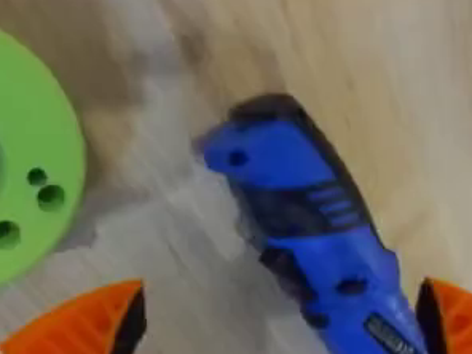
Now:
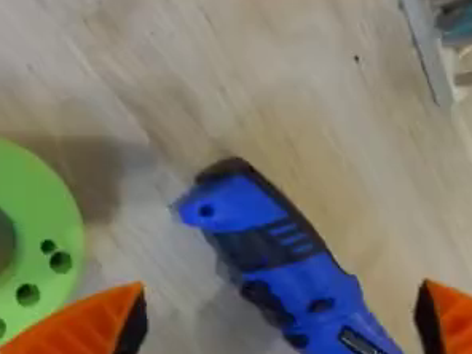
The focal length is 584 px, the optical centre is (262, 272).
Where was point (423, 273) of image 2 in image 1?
[463, 252]
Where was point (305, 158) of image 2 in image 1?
[362, 103]
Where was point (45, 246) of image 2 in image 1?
[33, 175]
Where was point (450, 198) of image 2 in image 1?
out of view
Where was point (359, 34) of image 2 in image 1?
out of view
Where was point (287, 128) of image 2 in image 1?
[349, 62]
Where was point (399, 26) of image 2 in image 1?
out of view
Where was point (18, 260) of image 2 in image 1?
out of view
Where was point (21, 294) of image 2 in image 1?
out of view
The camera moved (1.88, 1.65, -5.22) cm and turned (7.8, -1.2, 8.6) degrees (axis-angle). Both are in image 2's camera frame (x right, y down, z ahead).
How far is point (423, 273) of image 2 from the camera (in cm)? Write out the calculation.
In image 1: (463, 252)
Lens distortion: small
Corrected for the turn = (463, 252) rotated by (-7.8, 1.2, -8.6) degrees = (478, 300)
Disparity in x = 478 - 423 = 55 px
Pixels from centre = 478 - 262 = 216 px
Depth = (focal length × move right - pixels from centre × move ahead) / disparity = (584 × 1.88 - 216 × (-5.22)) / 55 = (1097.92 - (-1127.52)) / 55 = 2225.44 / 55 = 40.5 cm
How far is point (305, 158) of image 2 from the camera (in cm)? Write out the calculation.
In image 1: (362, 103)
Lens distortion: small
Corrected for the turn = (362, 103) rotated by (-7.8, 1.2, -8.6) degrees = (351, 172)
Disparity in x = 351 - 305 = 46 px
Pixels from centre = 351 - 262 = 89 px
Depth = (focal length × move right - pixels from centre × move ahead) / disparity = (584 × 1.88 - 89 × (-5.22)) / 46 = (1097.92 - (-464.58)) / 46 = 1562.5 / 46 = 34.0 cm
